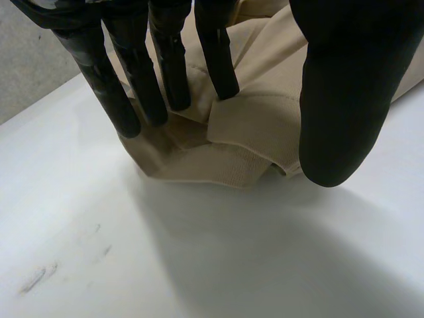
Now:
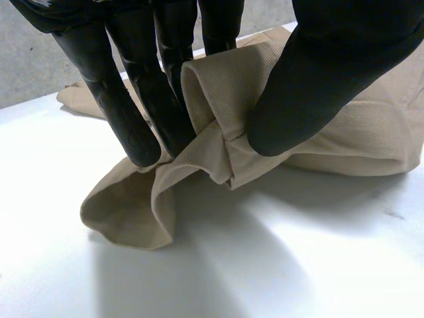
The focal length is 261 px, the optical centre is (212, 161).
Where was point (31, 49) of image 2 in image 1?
[39, 37]
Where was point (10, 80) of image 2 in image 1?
[31, 74]
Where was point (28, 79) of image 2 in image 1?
[45, 70]
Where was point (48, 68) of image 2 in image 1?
[60, 54]
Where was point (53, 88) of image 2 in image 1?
[71, 73]
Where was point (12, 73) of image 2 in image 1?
[30, 67]
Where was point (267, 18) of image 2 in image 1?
out of view
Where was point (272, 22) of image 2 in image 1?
out of view
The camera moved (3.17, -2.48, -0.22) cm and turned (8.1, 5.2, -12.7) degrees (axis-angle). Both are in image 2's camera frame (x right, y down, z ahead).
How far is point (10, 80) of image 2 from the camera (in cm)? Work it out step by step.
Match in image 1: (31, 74)
Lens distortion: small
With the camera's turn undone = (31, 74) rotated by (-8.1, -5.2, 12.7) degrees = (24, 69)
Disparity in x = 24 − 10 = 14 px
Pixels from centre = 24 − 212 = -188 px
Depth = (focal length × move right − pixels from centre × move ahead) ÷ disparity = (261 × 3.17 − (-188) × (-0.22)) ÷ 14 = (827.37 − 41.36) ÷ 14 = 786.01 ÷ 14 = 56.1 cm
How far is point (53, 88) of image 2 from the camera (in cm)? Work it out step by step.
Match in image 1: (71, 73)
Lens distortion: small
With the camera's turn undone = (71, 73) rotated by (-8.1, -5.2, 12.7) degrees = (66, 78)
Disparity in x = 66 − 53 = 13 px
Pixels from centre = 66 − 212 = -146 px
Depth = (focal length × move right − pixels from centre × move ahead) ÷ disparity = (261 × 3.17 − (-146) × (-0.22)) ÷ 13 = (827.37 − 32.12) ÷ 13 = 795.25 ÷ 13 = 61.2 cm
